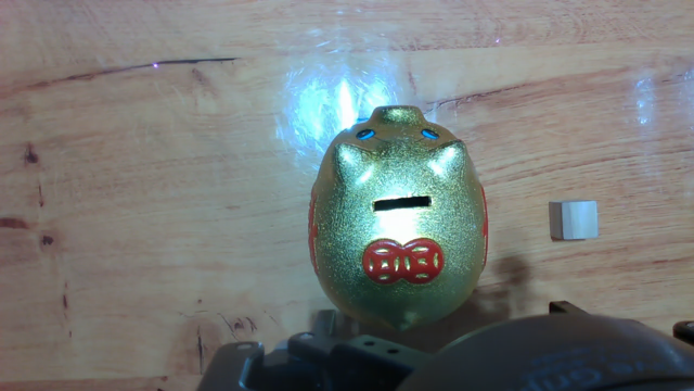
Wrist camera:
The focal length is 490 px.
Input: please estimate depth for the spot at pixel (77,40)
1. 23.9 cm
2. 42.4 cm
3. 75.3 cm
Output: 2. 42.4 cm
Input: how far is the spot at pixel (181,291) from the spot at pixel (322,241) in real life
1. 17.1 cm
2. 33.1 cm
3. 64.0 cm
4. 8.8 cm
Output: 1. 17.1 cm
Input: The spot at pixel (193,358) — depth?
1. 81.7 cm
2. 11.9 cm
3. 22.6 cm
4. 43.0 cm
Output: 4. 43.0 cm
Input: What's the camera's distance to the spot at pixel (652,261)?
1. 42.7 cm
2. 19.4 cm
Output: 1. 42.7 cm
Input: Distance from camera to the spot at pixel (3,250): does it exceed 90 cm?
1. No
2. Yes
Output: 1. No
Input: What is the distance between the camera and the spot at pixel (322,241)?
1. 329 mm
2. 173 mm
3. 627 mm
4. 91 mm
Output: 1. 329 mm
